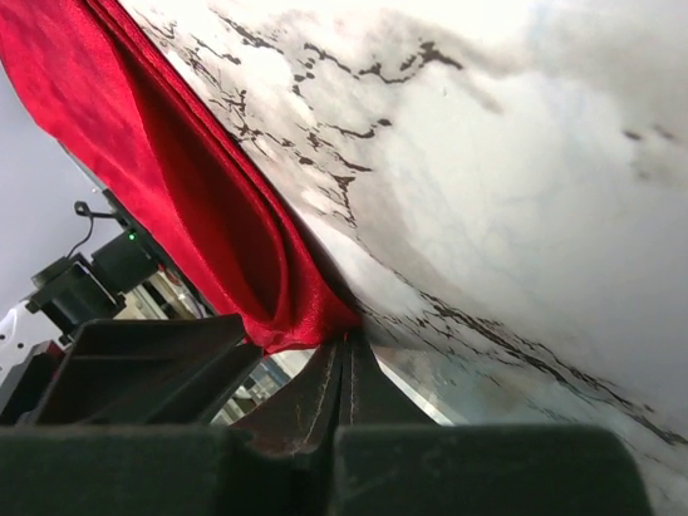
Find the distance between the spot at pixel <137, 26> and the camera.
[1] 170mm
[2] 86mm
[3] 121mm
[4] 238mm
3
For my depth test, please say which of the spot at pixel <38, 168> and the spot at pixel <155, 9> is the farther object.
[1] the spot at pixel <155, 9>
[2] the spot at pixel <38, 168>
2
Judging by depth only, is the spot at pixel <242, 104> nearer to the viewer than the spot at pixel <217, 160>?
[1] No
[2] Yes
2
Find the depth of the spot at pixel <421, 394>.
[1] 67mm
[2] 140mm
2
Looking at this photo, what's the depth of the spot at pixel <451, 308>?
[1] 58mm
[2] 88mm
2
